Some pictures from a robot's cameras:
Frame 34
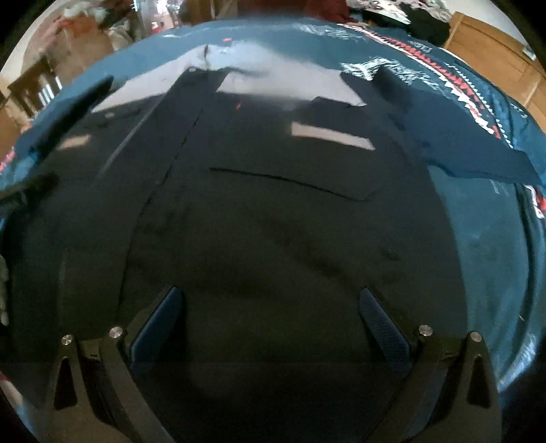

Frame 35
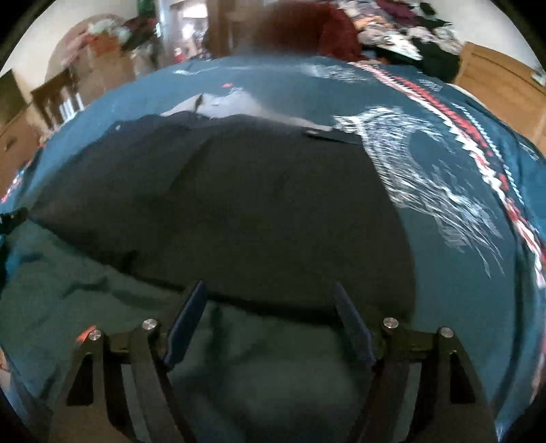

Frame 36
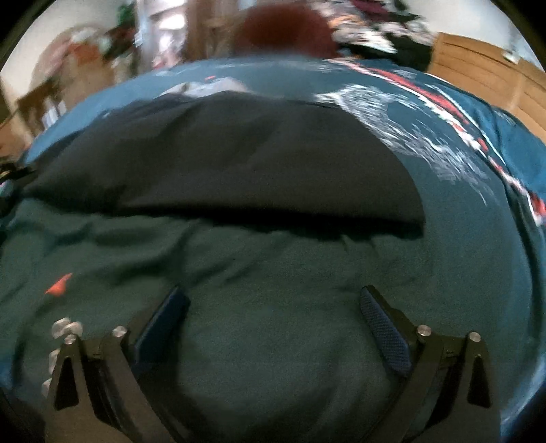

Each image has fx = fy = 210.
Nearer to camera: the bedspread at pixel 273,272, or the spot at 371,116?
The bedspread at pixel 273,272
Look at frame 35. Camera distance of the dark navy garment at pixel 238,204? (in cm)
Approximately 18cm
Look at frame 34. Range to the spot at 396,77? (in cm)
Approximately 22cm
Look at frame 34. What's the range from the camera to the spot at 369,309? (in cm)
Approximately 9cm
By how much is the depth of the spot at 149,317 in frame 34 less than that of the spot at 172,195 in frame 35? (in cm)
11cm
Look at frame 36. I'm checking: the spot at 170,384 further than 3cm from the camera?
Yes
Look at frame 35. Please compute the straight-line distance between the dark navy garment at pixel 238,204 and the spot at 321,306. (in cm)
Approximately 11cm
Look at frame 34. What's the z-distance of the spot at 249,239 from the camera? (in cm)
Approximately 12cm
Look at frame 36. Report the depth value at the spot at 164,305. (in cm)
Approximately 8cm
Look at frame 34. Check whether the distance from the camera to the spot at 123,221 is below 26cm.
Yes
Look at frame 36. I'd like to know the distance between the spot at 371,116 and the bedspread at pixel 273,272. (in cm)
Approximately 32cm
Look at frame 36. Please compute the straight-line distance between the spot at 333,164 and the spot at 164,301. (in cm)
Approximately 15cm
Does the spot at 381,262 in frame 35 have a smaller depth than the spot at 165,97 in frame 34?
Yes
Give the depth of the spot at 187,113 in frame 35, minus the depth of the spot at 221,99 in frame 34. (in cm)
9cm
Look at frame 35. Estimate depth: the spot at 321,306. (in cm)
Approximately 14cm
